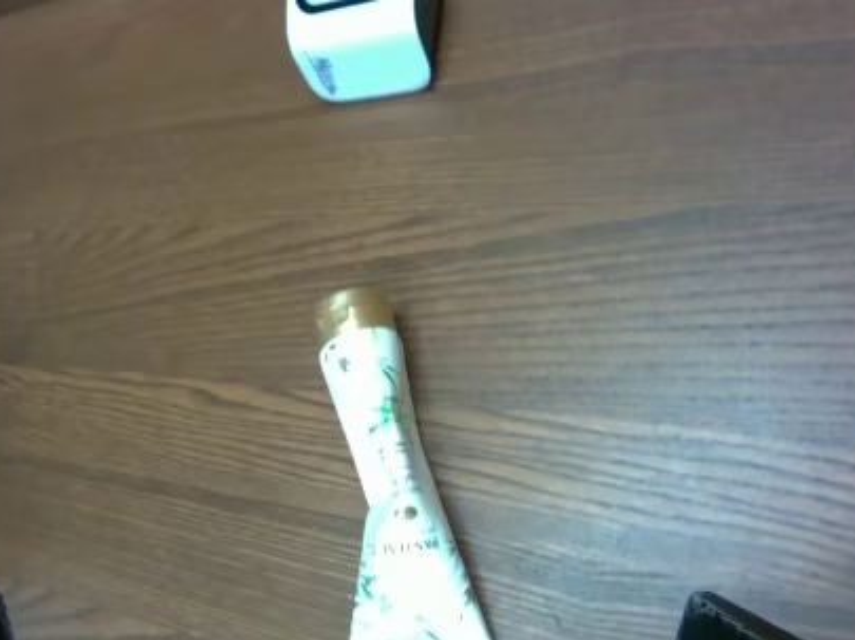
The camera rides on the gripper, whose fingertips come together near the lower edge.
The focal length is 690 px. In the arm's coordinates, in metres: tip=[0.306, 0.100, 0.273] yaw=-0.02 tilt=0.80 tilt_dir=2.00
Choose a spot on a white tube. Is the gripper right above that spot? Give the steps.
White tube: at (419, 630)
Spot straight below the gripper: (575, 587)
Error right in the image ≈ -0.074 m
Error up in the image ≈ -0.021 m
Image right, in the arm's axes = (cos(yaw), sin(yaw)) = (cos(-0.02), sin(-0.02)) = (1.000, -0.020)
Image up, in the arm's axes = (-sin(yaw), cos(yaw)) = (0.020, 1.000)
Move = error right · image right + error up · image up = -0.074 · (1.000, -0.020) + (-0.021) · (0.020, 1.000) = (-0.074, -0.020) m
Target = tip + move = (0.306, 0.100) + (-0.074, -0.020) = (0.232, 0.080) m
Length of the move = √((-0.074)² + (-0.020)²) = 0.077 m
Lined up (within 0.02 m)? 0.077 ≥ 0.02, so no
